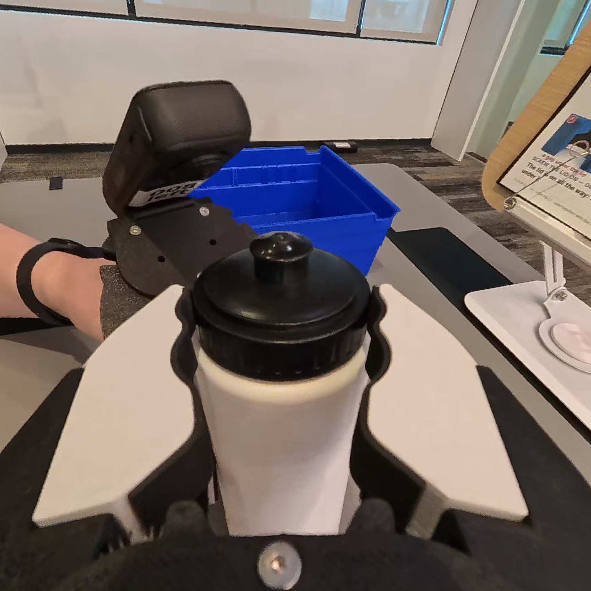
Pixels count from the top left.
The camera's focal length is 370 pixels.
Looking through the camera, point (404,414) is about 7.7 cm away.
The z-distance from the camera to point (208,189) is 53.7 cm.
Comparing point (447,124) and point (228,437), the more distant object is point (447,124).
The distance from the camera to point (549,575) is 5.2 cm.
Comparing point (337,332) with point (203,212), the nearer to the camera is point (337,332).
